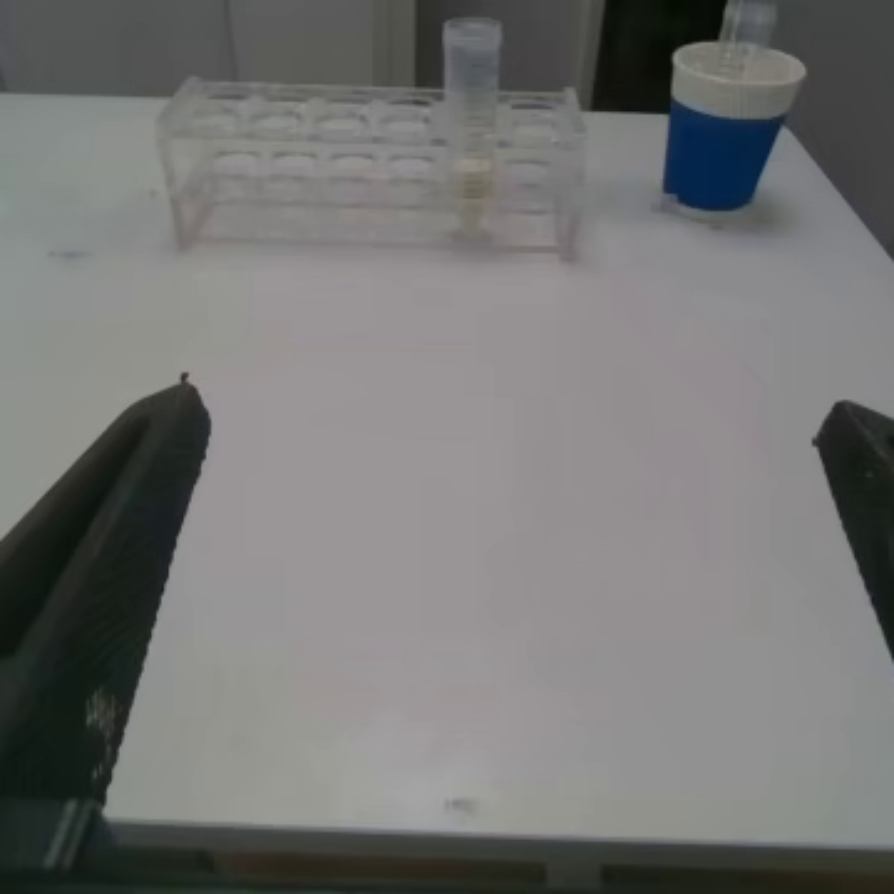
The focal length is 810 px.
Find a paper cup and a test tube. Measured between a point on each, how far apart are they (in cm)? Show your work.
Paper cup: pixel (731, 112), depth ≈ 47.2 cm
Test tube: pixel (478, 147), depth ≈ 45.3 cm
Offset in the image plane ≈ 15.2 cm
Depth offset = 47.2 − 45.3 = 1.9 cm
Distance = √(offset in the image plane² + depth offset²) = √(15.2² + 1.9²) = 15.3 cm
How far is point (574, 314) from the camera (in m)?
0.434
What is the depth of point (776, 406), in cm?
37.9
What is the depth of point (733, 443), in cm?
36.0
